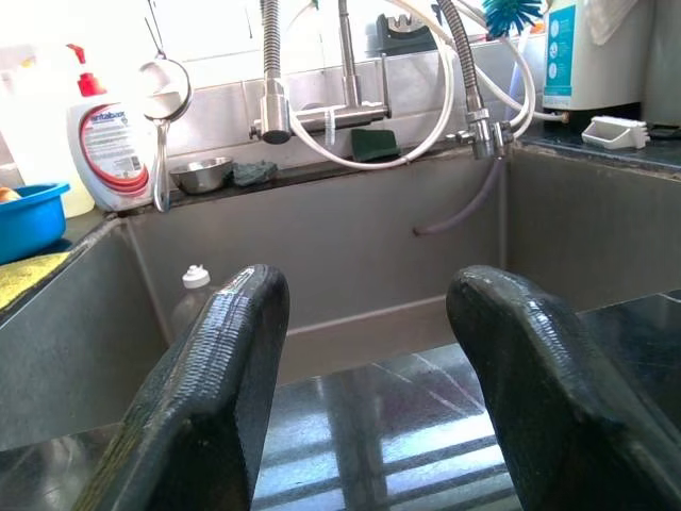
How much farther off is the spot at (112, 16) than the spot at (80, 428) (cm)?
18.2 centimetres
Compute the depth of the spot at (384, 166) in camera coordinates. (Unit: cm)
54.8 centimetres
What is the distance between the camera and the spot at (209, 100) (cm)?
56.2 centimetres
